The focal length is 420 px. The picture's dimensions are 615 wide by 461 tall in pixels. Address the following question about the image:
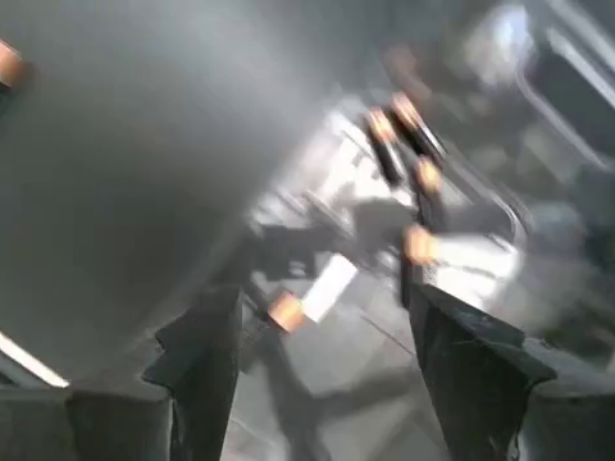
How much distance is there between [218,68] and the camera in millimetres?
220

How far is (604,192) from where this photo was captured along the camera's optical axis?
0.898 feet

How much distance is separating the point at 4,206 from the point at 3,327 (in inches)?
2.46

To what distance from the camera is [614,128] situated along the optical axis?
10.74 inches

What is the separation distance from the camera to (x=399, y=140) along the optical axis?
243 mm

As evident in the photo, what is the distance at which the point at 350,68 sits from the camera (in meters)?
0.235

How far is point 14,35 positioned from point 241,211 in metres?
0.144

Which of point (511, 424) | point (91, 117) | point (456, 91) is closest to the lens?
point (511, 424)

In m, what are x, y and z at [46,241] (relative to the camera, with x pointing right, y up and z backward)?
(-0.136, -0.006, -0.207)

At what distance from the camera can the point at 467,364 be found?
0.080 meters

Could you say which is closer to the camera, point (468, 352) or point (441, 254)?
point (468, 352)

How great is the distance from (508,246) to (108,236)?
23.3 centimetres

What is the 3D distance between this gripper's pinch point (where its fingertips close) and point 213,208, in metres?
0.131

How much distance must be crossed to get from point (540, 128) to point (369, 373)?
181 millimetres

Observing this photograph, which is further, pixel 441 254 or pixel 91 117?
pixel 441 254

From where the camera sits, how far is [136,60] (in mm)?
211

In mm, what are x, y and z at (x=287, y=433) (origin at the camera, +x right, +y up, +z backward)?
(-12, -117, -239)

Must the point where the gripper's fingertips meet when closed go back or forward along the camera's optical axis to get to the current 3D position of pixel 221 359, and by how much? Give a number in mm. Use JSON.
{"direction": "back", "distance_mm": 26}

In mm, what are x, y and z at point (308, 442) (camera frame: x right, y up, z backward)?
(0, -123, -241)

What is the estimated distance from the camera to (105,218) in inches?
8.36

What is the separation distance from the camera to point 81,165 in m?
0.208

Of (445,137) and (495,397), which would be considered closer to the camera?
(495,397)

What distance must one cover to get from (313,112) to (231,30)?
0.062 m

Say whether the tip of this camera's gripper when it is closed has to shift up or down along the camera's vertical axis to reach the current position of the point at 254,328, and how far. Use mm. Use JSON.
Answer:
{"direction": "down", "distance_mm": 36}

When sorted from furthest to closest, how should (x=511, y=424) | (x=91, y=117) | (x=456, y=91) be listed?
(x=456, y=91) > (x=91, y=117) > (x=511, y=424)

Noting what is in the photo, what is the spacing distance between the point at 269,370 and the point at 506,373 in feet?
0.604

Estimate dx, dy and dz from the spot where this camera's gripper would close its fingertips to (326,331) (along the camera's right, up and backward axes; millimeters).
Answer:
(7, -39, -131)
